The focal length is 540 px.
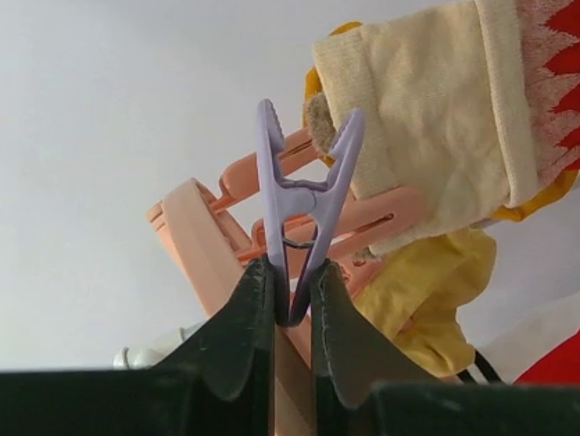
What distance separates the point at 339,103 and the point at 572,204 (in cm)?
44.8

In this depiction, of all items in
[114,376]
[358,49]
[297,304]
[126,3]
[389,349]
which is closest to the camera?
[114,376]

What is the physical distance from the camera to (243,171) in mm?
216

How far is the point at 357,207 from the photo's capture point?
0.177m

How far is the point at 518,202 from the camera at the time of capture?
18.6 cm

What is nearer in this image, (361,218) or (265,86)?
(361,218)

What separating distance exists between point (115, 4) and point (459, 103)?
0.431m

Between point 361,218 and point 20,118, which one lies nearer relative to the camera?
point 361,218

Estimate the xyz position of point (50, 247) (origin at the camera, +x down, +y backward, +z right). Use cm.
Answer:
(3.0, -54.4, -24.0)

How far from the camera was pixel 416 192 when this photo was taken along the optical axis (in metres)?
0.180

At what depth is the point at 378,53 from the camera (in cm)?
17.1

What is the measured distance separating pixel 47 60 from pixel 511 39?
46.8 cm

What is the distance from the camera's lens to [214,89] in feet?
1.705

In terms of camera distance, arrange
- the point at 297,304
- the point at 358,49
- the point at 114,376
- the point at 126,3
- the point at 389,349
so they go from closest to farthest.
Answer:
1. the point at 114,376
2. the point at 389,349
3. the point at 297,304
4. the point at 358,49
5. the point at 126,3

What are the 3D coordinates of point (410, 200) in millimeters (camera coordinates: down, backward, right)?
(-6, -180, 40)

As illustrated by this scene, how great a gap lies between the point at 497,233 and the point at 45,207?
1.482ft

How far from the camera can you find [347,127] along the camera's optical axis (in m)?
0.146

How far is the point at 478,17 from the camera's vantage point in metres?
0.166

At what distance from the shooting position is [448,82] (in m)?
0.171

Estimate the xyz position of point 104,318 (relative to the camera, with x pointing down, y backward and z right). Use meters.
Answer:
(0.103, -0.557, -0.190)

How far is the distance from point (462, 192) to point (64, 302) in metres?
0.477

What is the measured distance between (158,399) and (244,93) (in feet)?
1.658
